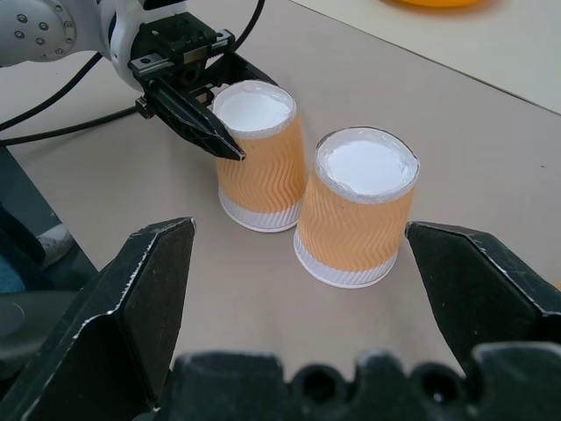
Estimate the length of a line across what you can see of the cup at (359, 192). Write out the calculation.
True size ≈ 10.2 cm
Edge pixels: (336, 285), (375, 129)
Apparent size = sqrt((375 - 336)^2 + (285 - 129)^2) = 161 px
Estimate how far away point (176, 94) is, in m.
0.21
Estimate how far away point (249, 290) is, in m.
0.23
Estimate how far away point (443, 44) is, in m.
0.41
